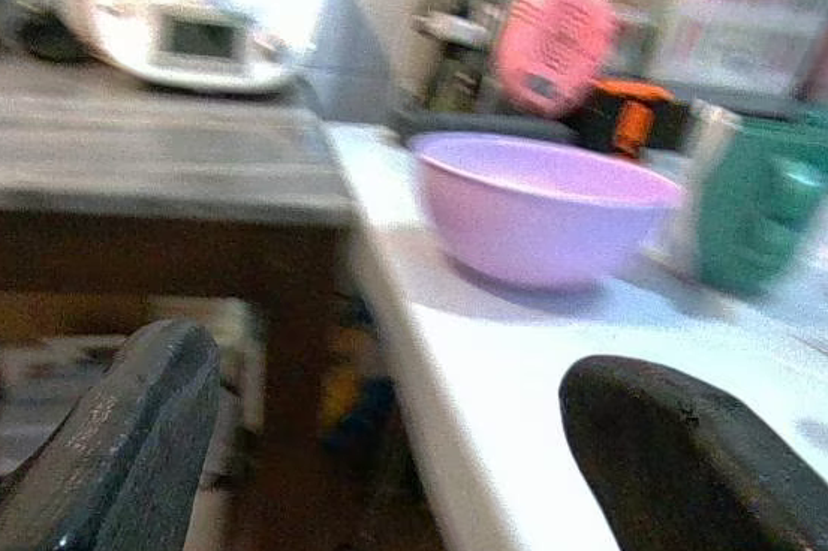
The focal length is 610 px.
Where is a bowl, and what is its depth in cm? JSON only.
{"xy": [538, 207], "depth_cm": 27.5}
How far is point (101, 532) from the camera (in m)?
0.06
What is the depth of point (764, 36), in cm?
78.5
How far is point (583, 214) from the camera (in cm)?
27.1
